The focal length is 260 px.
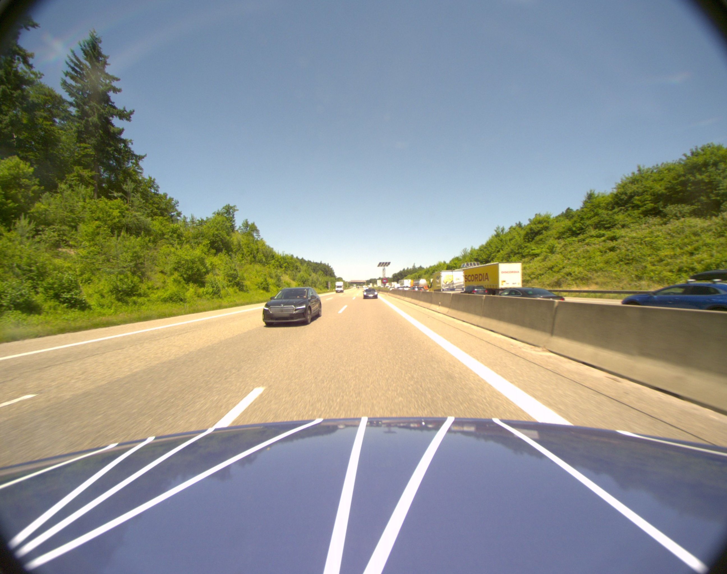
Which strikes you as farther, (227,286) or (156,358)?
(227,286)

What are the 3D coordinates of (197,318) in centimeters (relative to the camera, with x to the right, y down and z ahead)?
(-1011, 174, 1539)

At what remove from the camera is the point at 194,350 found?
23.9 feet

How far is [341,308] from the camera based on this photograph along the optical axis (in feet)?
64.8

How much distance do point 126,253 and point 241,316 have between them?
1219cm

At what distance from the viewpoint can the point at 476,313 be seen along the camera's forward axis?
9.65m

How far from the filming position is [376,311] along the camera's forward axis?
54.2 feet

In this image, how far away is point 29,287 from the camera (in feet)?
40.6

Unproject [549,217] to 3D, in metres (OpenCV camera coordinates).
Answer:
(37.88, -14.81, 52.32)

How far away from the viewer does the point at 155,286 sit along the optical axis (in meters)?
22.8

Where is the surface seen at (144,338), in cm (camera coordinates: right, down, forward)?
(-813, 178, 939)

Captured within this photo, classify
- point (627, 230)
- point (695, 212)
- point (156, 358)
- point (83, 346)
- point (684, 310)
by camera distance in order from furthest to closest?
1. point (627, 230)
2. point (695, 212)
3. point (684, 310)
4. point (83, 346)
5. point (156, 358)

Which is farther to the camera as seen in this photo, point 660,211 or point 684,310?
point 660,211

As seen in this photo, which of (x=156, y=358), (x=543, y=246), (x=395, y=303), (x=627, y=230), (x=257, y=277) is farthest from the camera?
(x=543, y=246)

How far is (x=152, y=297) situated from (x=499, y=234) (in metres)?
79.0

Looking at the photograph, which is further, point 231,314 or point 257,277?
point 257,277

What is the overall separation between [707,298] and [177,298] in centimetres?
3066

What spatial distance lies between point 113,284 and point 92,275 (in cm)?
247

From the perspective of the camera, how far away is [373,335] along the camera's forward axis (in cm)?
854

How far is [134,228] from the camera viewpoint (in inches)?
1089

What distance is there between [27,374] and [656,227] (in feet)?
147

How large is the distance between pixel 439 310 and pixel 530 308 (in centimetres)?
754

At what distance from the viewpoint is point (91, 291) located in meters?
16.1
